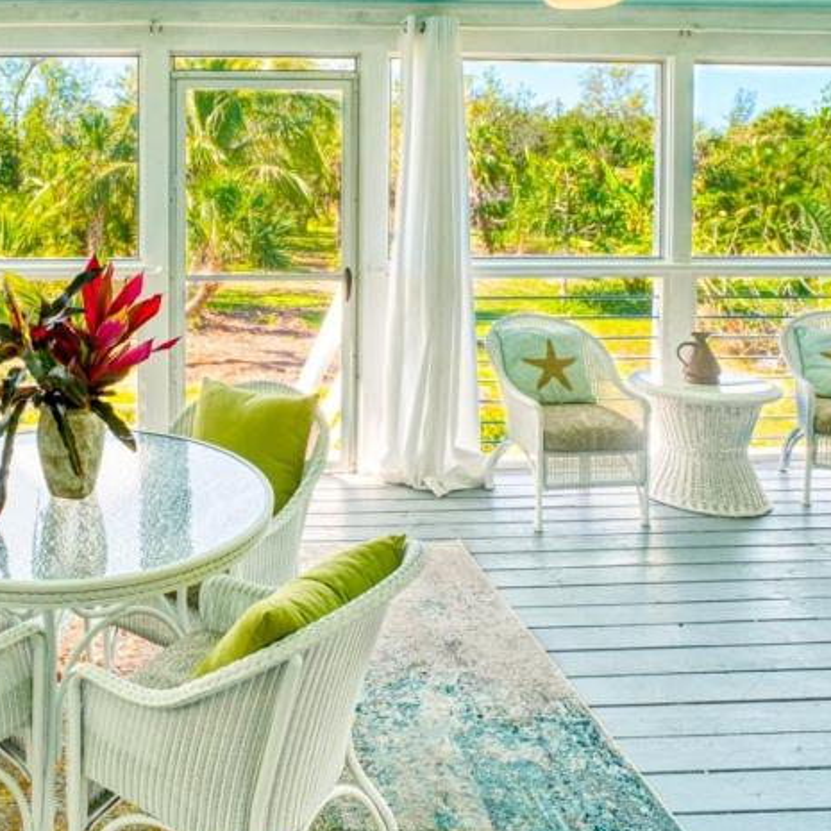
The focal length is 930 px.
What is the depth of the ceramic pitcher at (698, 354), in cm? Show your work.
Opposite edges: (698, 330), (698, 385)
True span: about 24.7 cm
Apparent span = 385 - 330 = 55 px
Depth = focal length * true span / apparent span = 930 * 24.7 / 55 = 417.7 cm
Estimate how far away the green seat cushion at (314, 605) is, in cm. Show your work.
Opposite edges: (203, 657), (408, 545)
True span: about 37.1 cm
Apparent span = sqrt((408 - 203)^2 + (657 - 545)^2) = 234 px
Depth = focal length * true span / apparent span = 930 * 37.1 / 234 = 147.4 cm
